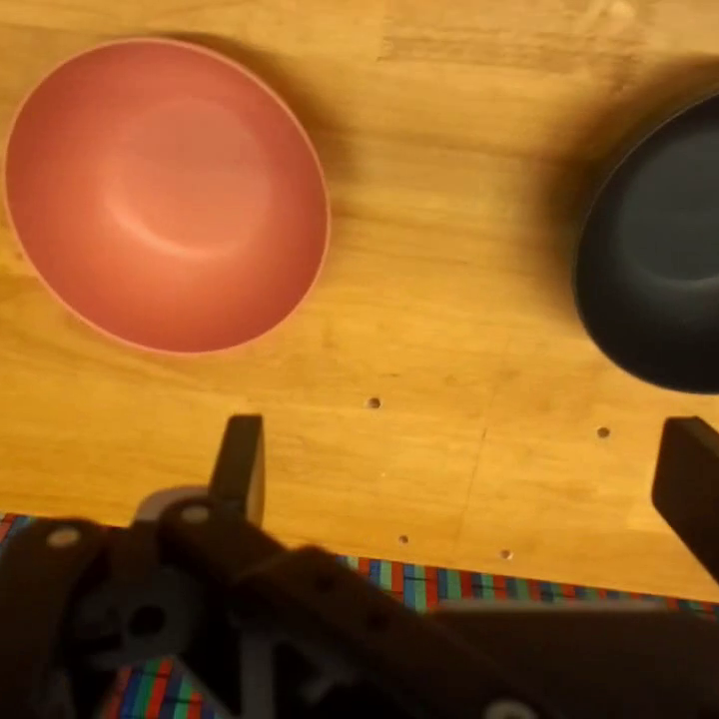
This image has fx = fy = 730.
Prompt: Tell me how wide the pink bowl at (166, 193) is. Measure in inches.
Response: Approx. 6.7in.

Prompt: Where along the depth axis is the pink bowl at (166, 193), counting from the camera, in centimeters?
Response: Approx. 44.5cm.

